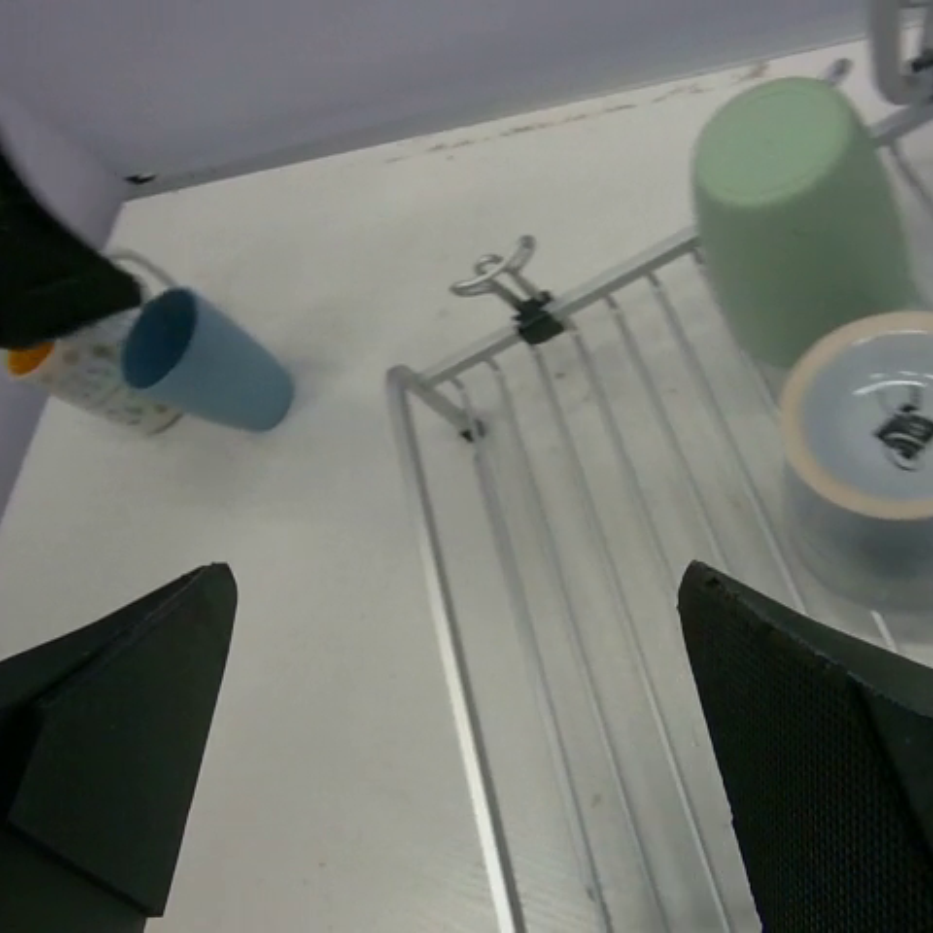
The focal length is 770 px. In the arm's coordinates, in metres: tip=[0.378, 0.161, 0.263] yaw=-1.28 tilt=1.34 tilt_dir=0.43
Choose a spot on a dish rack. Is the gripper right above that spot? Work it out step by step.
Dish rack: at (613, 461)
Where the gripper would land: (743, 713)
Offset right in the image ≈ -0.049 m
Offset up in the image ≈ 0.136 m
Image right, in the arm's axes = (cos(yaw), sin(yaw)) = (cos(-1.28), sin(-1.28)) = (0.287, -0.958)
Image up, in the arm's axes = (-sin(yaw), cos(yaw)) = (0.958, 0.287)
Move = offset right × image right + offset up × image up = -0.049 × (0.287, -0.958) + 0.136 × (0.958, 0.287) = (0.116, 0.086) m
New position = tip + move = (0.378, 0.161) + (0.116, 0.086) = (0.494, 0.247) m
Distance to move = √(0.116² + 0.086²) = 0.144 m
Lined up (within 0.02 m)? 0.144 ≥ 0.02, so no
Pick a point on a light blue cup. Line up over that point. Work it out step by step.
Light blue cup: at (191, 358)
Where the gripper would land: (743, 713)
Offset right in the image ≈ -0.280 m
Offset up in the image ≈ 0.222 m
Image right, in the arm's axes = (cos(yaw), sin(yaw)) = (cos(-1.28), sin(-1.28)) = (0.287, -0.958)
Image up, in the arm's axes = (-sin(yaw), cos(yaw)) = (0.958, 0.287)
Move = offset right × image right + offset up × image up = -0.280 × (0.287, -0.958) + 0.222 × (0.958, 0.287) = (0.132, 0.332) m
New position = tip + move = (0.378, 0.161) + (0.132, 0.332) = (0.510, 0.493) m
Distance to move = √(0.132² + 0.332²) = 0.357 m
Lined up to begin with (within 0.02 m)? 0.357 ≥ 0.02, so no
